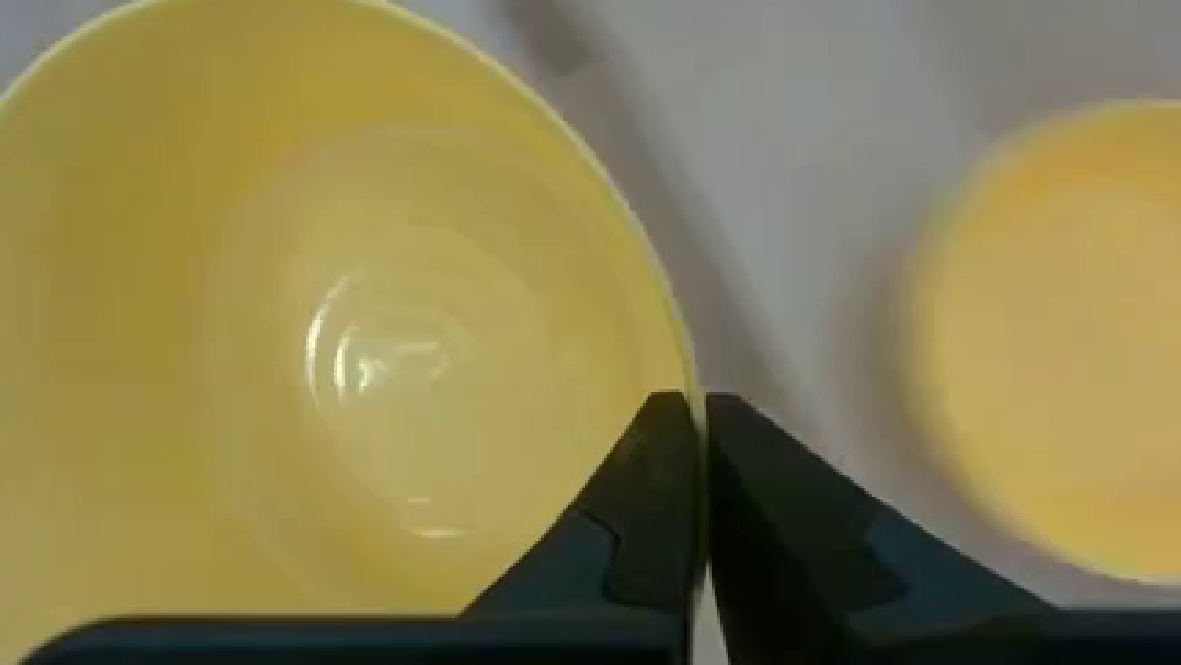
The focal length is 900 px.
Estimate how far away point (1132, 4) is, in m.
0.428
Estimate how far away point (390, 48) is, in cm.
12.0
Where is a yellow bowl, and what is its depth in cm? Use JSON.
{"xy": [1163, 321], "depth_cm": 23.7}
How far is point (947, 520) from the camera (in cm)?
40.8
